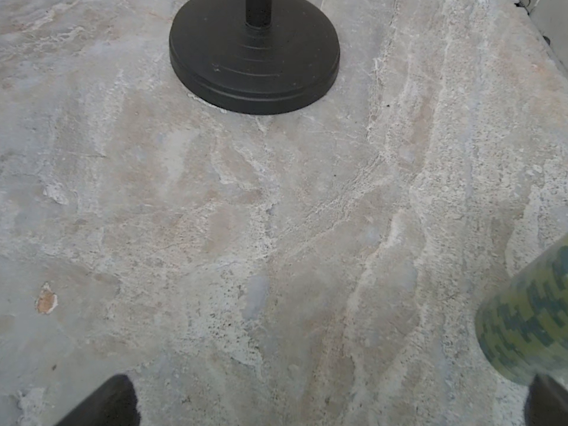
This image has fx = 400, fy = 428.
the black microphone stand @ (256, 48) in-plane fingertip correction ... 0.04 metres left, 0.04 metres up
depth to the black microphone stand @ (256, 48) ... 0.25 metres
